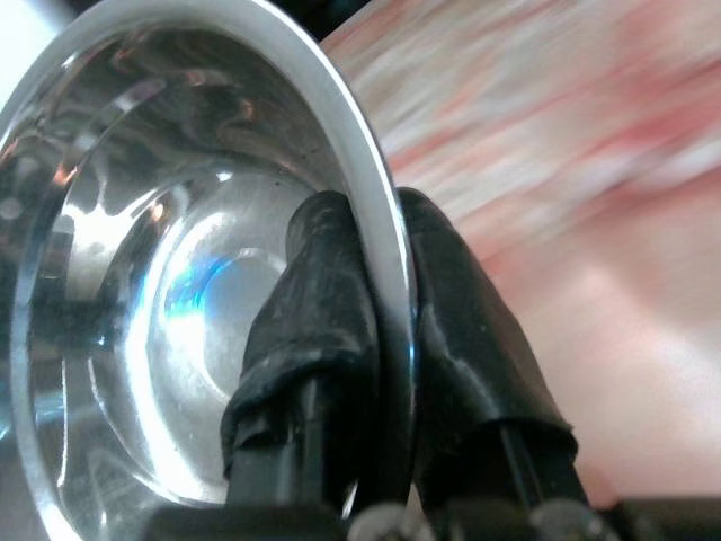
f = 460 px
How much farther from the camera is the bowl at column 170, row 283 than the spot at column 113, row 117?

About 2 centimeters

How much farther from the camera is the spot at column 630, row 86 than the spot at column 160, row 453?

About 13 centimeters

How much farther from the camera is the spot at column 662, row 50 than the spot at column 224, row 275?

About 14 centimeters

How much farther from the camera is the spot at column 39, row 82 than the spot at column 448, row 236?

About 5 centimeters

I'd like to know the distance between the spot at column 662, row 50 and the bowl at column 170, row 283.

About 31 centimeters

